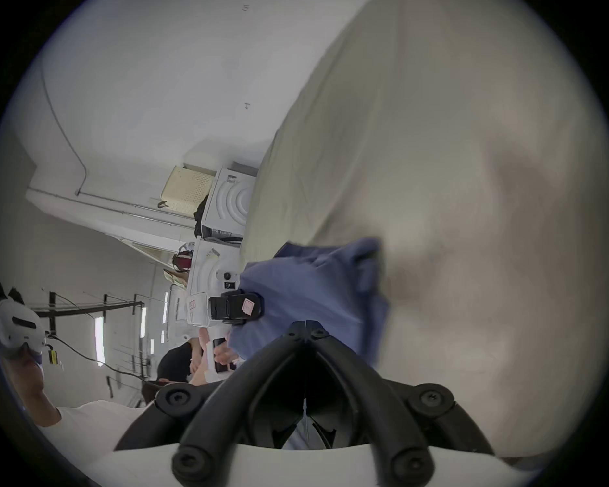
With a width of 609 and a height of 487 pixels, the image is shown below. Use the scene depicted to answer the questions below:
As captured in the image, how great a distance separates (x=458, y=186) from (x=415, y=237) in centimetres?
5.9

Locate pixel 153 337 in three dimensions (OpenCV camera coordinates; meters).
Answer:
(-3.344, 2.084, 2.811)

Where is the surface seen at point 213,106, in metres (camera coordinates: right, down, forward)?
(-0.627, -0.947, 0.937)

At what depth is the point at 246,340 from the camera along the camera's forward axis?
0.741 feet

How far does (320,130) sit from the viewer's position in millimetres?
376

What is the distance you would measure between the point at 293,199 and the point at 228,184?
1194 mm

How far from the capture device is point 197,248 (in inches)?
46.49

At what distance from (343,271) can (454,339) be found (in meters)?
0.120

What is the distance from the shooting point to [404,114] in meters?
0.159

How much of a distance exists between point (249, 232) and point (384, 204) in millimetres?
908

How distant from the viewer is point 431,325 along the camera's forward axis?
4.38 inches

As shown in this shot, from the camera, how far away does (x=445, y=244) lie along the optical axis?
11.6 centimetres

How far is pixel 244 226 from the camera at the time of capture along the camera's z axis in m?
1.377

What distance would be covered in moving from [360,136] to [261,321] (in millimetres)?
296

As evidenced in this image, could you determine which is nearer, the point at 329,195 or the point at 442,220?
the point at 442,220

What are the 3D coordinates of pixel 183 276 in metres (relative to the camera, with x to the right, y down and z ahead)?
(-0.893, 0.242, 1.154)

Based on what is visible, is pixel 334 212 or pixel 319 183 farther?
pixel 319 183

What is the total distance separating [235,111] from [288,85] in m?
0.416

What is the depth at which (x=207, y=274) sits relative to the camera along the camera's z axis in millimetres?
1166

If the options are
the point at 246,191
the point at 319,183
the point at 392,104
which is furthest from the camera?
the point at 246,191

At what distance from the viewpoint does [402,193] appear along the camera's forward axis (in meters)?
0.162

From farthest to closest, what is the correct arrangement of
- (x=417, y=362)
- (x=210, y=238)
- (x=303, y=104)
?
(x=210, y=238)
(x=303, y=104)
(x=417, y=362)

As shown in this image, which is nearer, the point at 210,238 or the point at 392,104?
the point at 392,104
